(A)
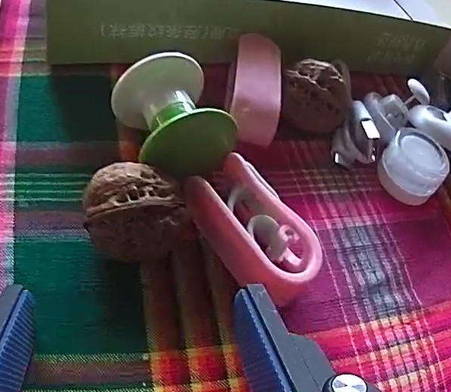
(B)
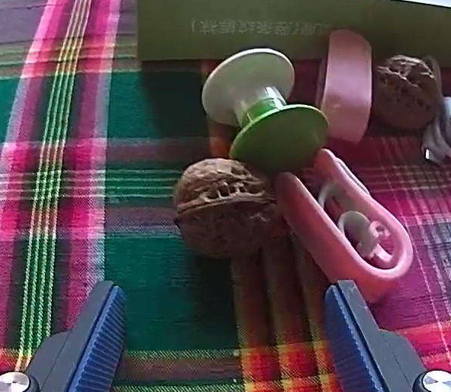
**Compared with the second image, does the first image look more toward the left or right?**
Right.

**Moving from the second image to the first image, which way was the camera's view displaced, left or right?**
Right.

